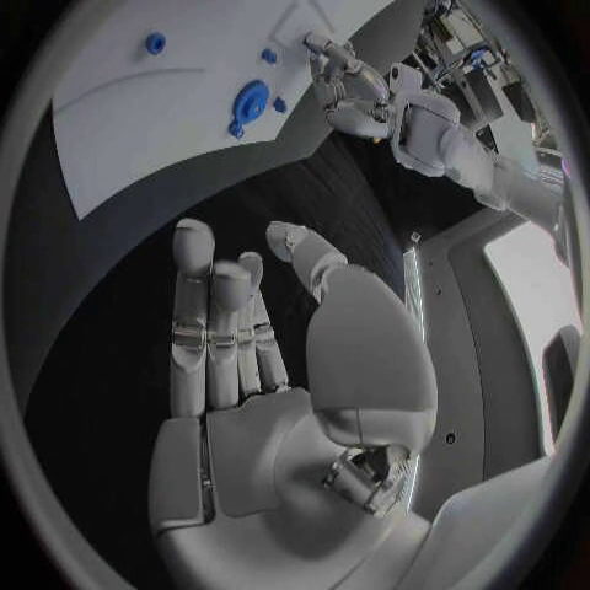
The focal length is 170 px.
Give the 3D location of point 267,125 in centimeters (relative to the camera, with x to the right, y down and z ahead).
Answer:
(-5.0, -28.5, 27.8)

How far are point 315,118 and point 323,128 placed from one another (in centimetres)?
15.2

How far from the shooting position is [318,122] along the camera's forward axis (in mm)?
447

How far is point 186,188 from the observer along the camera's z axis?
0.246 m

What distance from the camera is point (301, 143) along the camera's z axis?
1.675 feet

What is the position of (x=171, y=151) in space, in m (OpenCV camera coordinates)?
(-0.157, -0.150, 0.152)

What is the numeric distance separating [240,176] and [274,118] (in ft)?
0.513

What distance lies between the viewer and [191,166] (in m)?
0.216

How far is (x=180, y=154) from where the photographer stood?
16.8 cm

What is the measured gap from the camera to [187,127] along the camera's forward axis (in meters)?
0.143

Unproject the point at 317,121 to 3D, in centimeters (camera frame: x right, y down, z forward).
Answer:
(9.0, -46.6, 43.5)

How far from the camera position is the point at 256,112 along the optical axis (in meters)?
0.192

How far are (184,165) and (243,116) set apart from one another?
4.40 inches

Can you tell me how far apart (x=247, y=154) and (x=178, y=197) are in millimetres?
179

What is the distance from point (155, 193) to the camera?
7.35 inches

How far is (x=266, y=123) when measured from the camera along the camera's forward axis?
0.268m

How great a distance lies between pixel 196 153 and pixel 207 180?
0.096 metres
